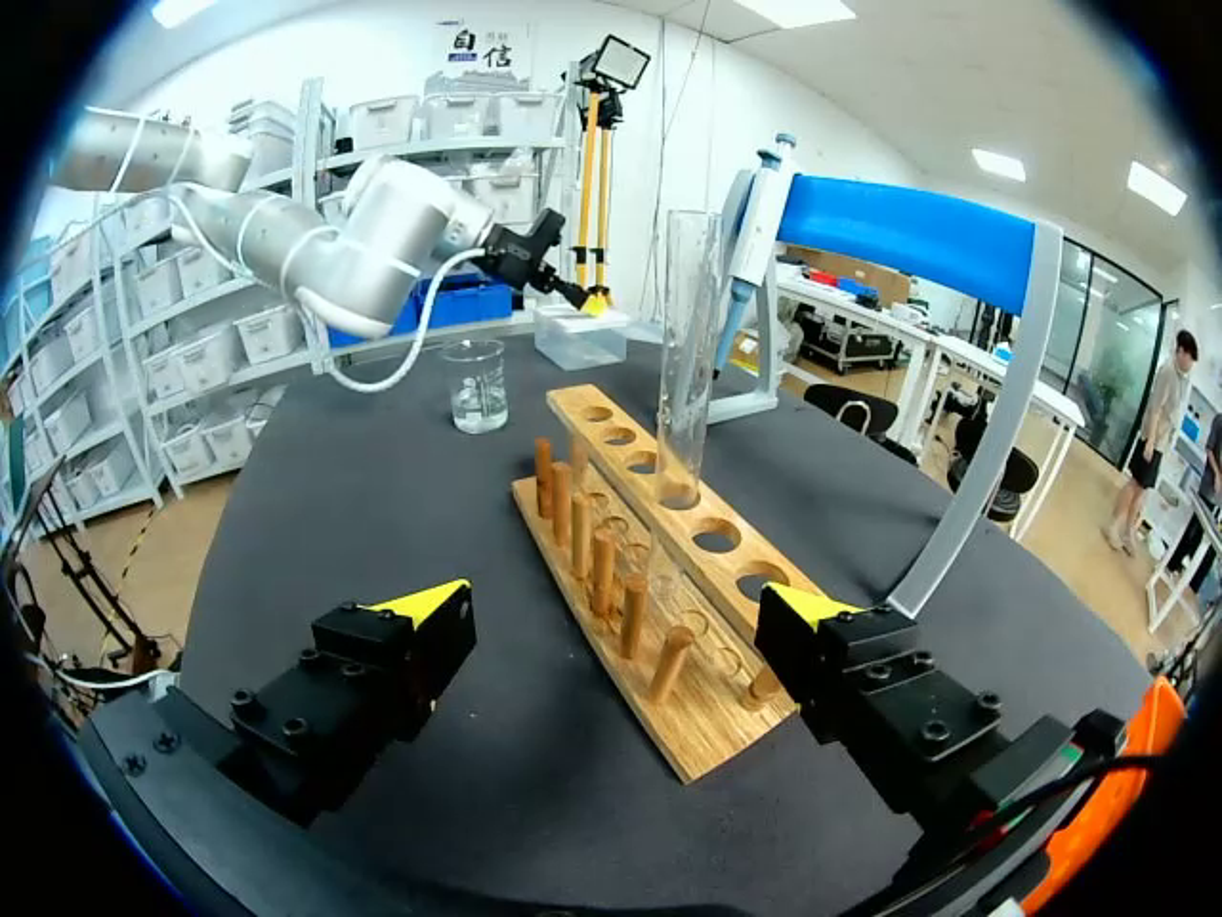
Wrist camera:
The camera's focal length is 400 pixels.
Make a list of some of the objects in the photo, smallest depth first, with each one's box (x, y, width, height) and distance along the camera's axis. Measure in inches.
- glass beaker: [441, 340, 67, 94], 14.7 in
- white storage bin: [496, 94, 65, 49], 50.8 in
- white table: [777, 271, 164, 180], 51.4 in
- white storage bin: [468, 172, 69, 52], 55.9 in

